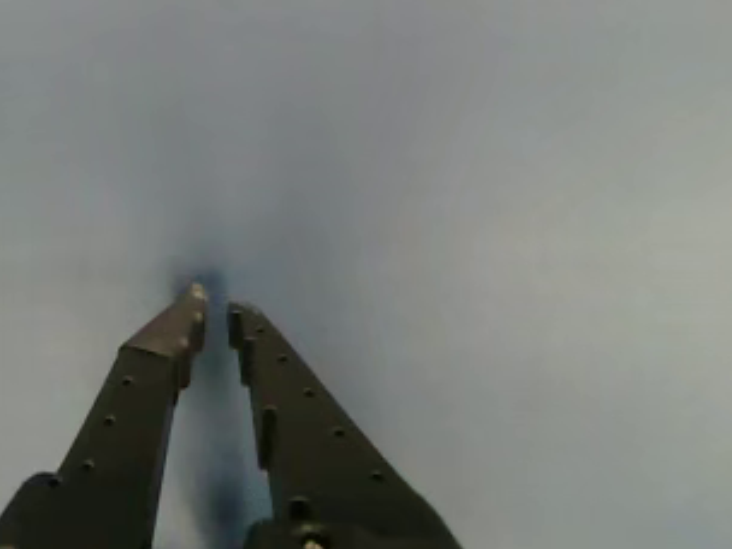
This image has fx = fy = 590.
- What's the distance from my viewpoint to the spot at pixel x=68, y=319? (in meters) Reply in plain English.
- The distance between the lens and the spot at pixel x=68, y=319 is 0.14 meters.
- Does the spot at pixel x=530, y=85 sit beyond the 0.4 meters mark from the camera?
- No.
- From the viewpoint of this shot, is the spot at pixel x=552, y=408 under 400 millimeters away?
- Yes.
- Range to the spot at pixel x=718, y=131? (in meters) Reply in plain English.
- Looking through the camera, the spot at pixel x=718, y=131 is about 0.17 meters away.
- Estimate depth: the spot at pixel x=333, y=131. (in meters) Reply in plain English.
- The spot at pixel x=333, y=131 appears at a camera distance of 0.15 meters.
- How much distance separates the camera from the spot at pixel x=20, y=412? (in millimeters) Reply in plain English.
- The spot at pixel x=20, y=412 lies at roughly 143 millimeters from the camera.
